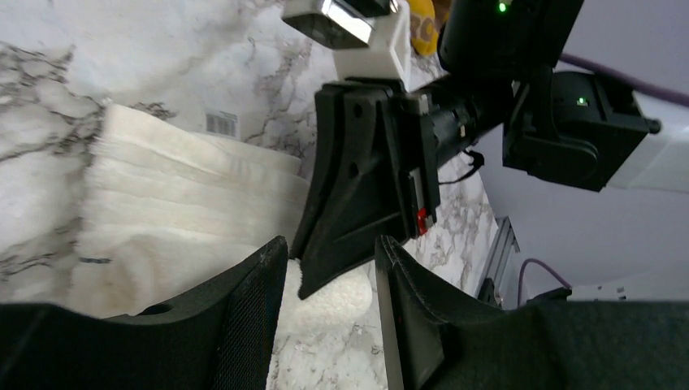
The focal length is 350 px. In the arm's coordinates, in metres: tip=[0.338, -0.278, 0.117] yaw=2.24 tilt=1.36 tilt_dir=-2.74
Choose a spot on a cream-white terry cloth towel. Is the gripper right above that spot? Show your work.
Cream-white terry cloth towel: at (194, 195)
Going straight down, the gripper lands at: (197, 270)
Offset right in the image ≈ -0.016 m
Offset up in the image ≈ 0.041 m
Image right, in the arm's axes = (cos(yaw), sin(yaw)) = (cos(2.24), sin(2.24)) = (-0.620, 0.784)
Image up, in the arm's axes = (-sin(yaw), cos(yaw)) = (-0.784, -0.620)
Move = offset right × image right + offset up × image up = -0.016 × (-0.620, 0.784) + 0.041 × (-0.784, -0.620) = (-0.022, -0.038) m
Goal = tip + move = (0.338, -0.278) + (-0.022, -0.038) = (0.316, -0.316) m
Distance to move = √((-0.022)² + (-0.038)²) = 0.044 m
Lined up (within 0.02 m)? 0.044 ≥ 0.02, so no
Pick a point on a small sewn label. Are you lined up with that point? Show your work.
Small sewn label: at (221, 121)
Going straight down, the gripper lands at: (197, 270)
Offset right in the image ≈ 0.001 m
Offset up in the image ≈ 0.105 m
Image right, in the arm's axes = (cos(yaw), sin(yaw)) = (cos(2.24), sin(2.24)) = (-0.620, 0.784)
Image up, in the arm's axes = (-sin(yaw), cos(yaw)) = (-0.784, -0.620)
Move = offset right × image right + offset up × image up = 0.001 × (-0.620, 0.784) + 0.105 × (-0.784, -0.620) = (-0.083, -0.064) m
Goal = tip + move = (0.338, -0.278) + (-0.083, -0.064) = (0.255, -0.342) m
Distance to move = √((-0.083)² + (-0.064)²) = 0.105 m
Lined up (within 0.02 m)? 0.105 ≥ 0.02, so no
